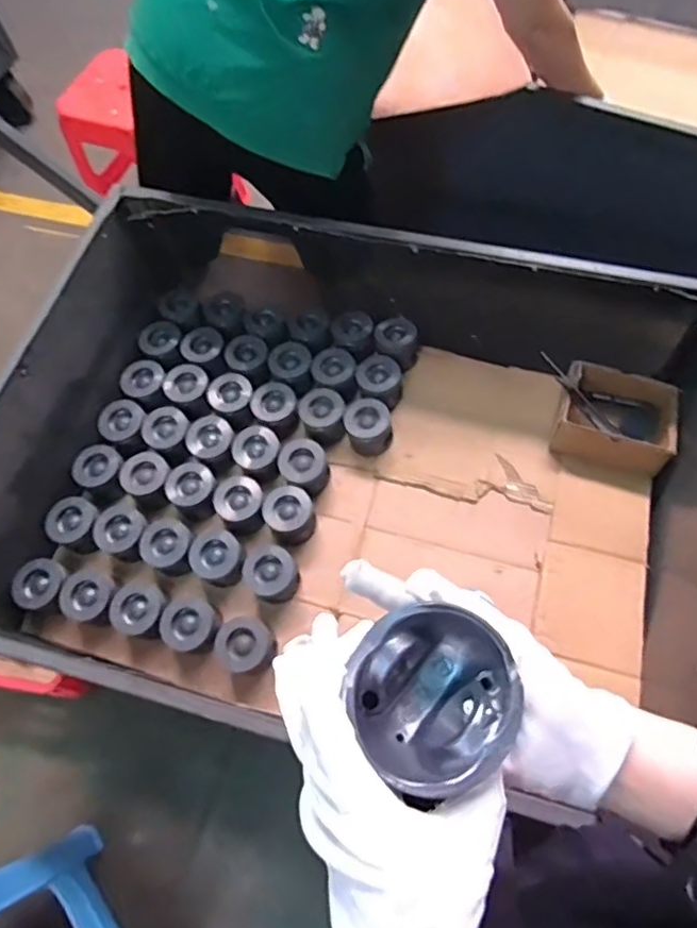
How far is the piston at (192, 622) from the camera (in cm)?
105.3
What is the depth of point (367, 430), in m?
1.15
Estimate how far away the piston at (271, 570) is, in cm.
109.3
